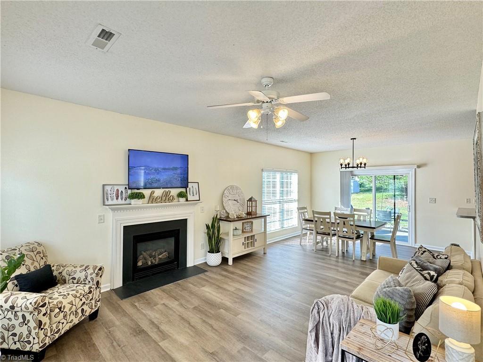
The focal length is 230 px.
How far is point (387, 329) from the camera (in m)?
1.459
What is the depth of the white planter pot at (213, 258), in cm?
441.0
